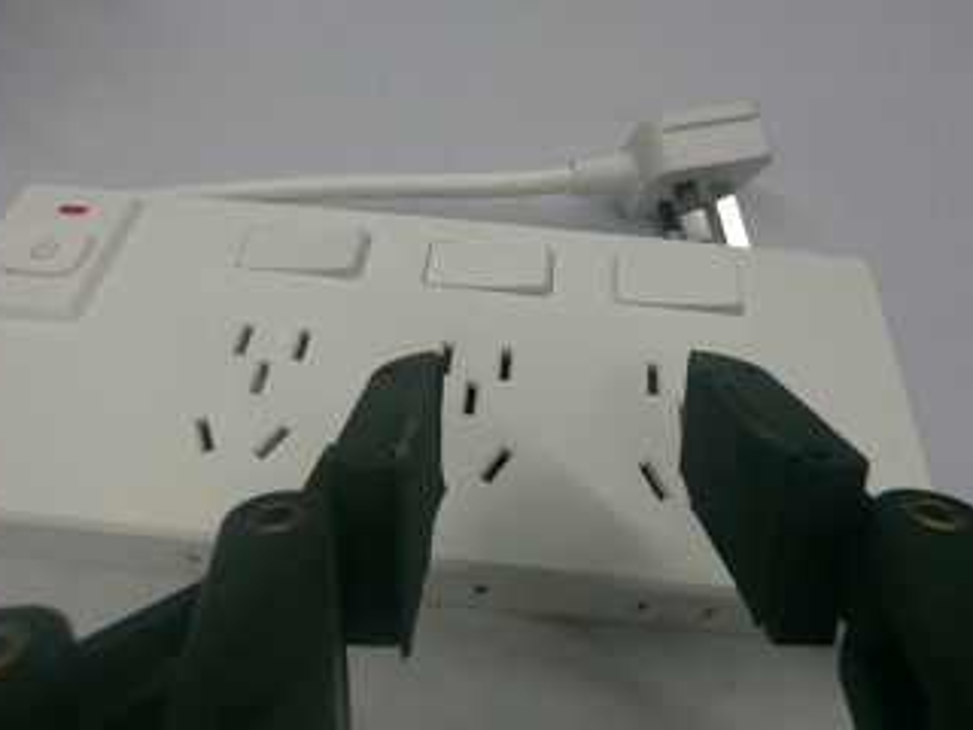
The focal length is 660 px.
To get the power button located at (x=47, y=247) to the horizontal middle of the wrist-camera image, which way does it need to be moved sideways? -> right
Is the power button too wide for a parallel gripper with a 2 in stroke? -> No.
right or left: to end up in the horizontal centre of the frame, which way does the power strip move? -> right
